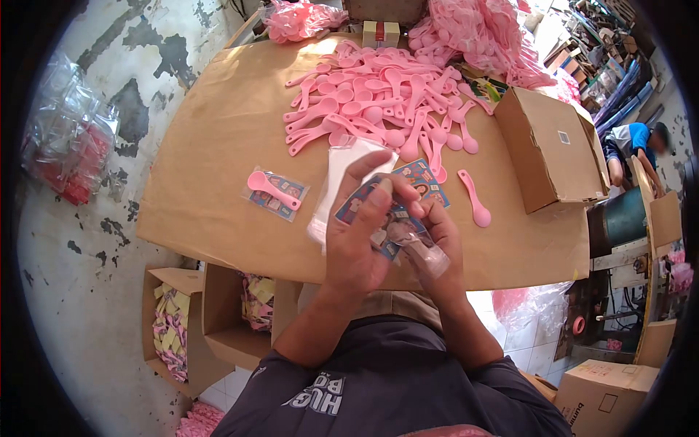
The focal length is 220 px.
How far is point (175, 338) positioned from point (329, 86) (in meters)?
1.329

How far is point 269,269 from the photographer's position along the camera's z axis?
0.346 m

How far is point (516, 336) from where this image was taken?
41.56 inches

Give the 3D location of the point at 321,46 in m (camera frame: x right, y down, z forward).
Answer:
(-0.102, -0.463, 0.493)

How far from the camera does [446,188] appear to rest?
379mm

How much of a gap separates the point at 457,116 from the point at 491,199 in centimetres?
18.3

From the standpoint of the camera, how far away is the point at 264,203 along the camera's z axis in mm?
369

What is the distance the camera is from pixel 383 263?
0.808ft

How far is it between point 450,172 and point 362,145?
0.553ft

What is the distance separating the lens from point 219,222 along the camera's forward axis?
0.367 m

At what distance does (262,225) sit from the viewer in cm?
36.2

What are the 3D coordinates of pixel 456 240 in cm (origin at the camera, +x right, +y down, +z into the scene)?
(11.7, 3.3, 24.7)

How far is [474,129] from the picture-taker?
0.410 m

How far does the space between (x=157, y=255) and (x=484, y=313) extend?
1922 millimetres

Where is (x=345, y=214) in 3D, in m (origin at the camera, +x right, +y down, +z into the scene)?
(-0.013, 0.002, 0.224)

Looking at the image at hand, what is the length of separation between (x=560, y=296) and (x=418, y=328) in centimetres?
155.7

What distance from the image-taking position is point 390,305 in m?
0.468

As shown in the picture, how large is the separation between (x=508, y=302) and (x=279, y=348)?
61.4 cm
